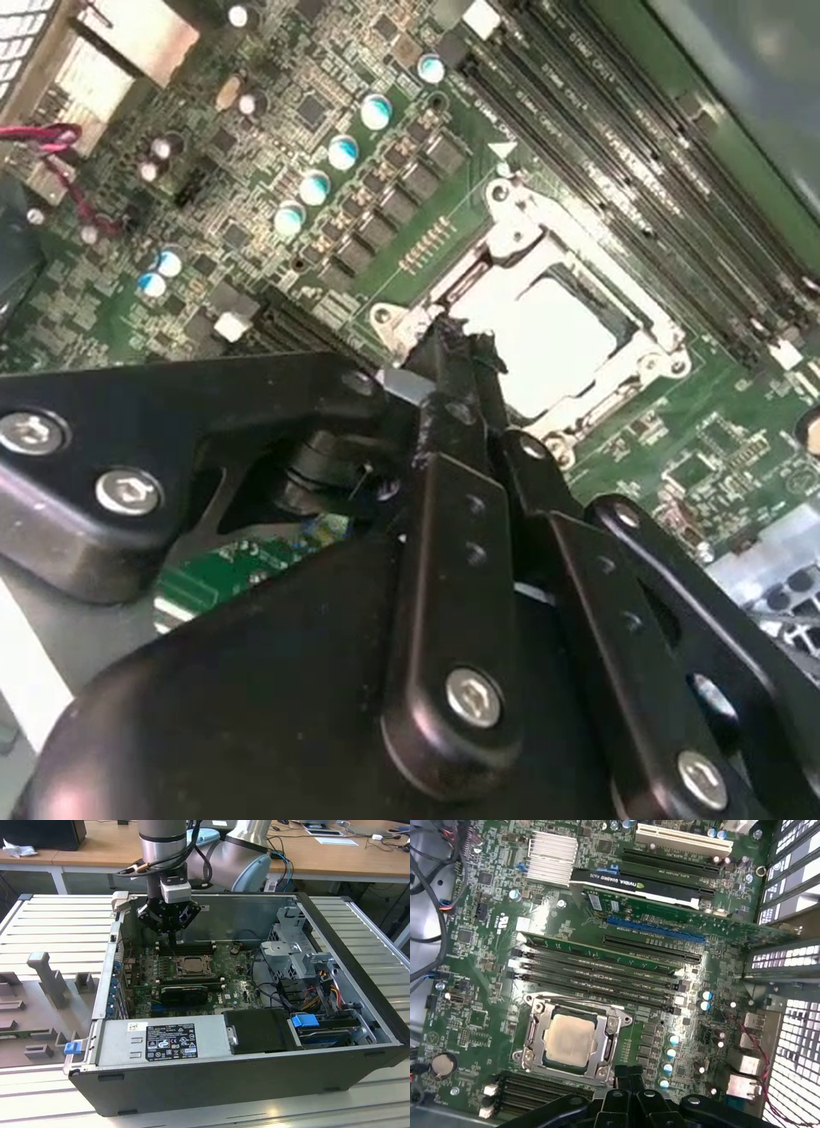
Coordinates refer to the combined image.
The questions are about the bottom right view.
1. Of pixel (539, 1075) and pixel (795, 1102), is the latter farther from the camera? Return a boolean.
false
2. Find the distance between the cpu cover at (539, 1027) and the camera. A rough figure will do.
232 mm
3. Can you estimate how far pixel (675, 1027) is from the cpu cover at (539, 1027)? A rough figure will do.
125 mm
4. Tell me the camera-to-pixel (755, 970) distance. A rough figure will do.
212 mm
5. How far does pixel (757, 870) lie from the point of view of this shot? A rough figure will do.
232 mm
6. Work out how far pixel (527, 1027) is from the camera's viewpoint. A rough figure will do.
235 mm
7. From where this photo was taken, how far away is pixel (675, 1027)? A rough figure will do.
234 mm
